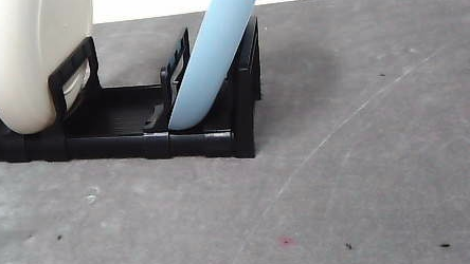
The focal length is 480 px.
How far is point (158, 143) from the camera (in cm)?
40.7
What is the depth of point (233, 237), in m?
0.319
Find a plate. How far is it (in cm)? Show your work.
Pixel: (226, 20)
Opposite edges: (201, 26), (240, 41)
Span in pixels = sqrt((240 - 201)^2 + (41 - 26)^2) = 42 px
Physical span: about 3.0 cm
Depth = focal length * physical span / span in pixels = 480 * 3.0 / 42 = 34.3 cm
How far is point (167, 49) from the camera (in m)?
0.637
